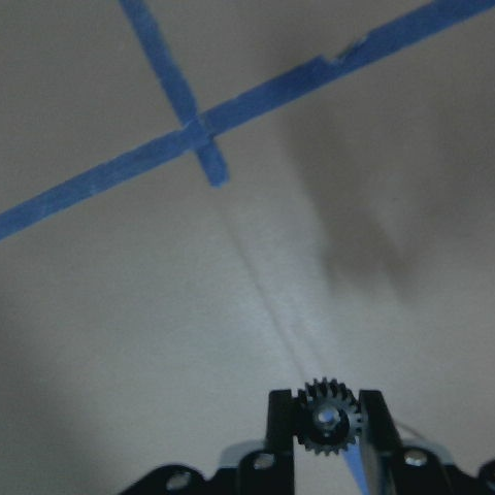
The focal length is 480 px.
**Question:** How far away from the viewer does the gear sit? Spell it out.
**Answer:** Fourteen centimetres

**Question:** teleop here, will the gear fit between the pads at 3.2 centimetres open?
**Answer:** Yes

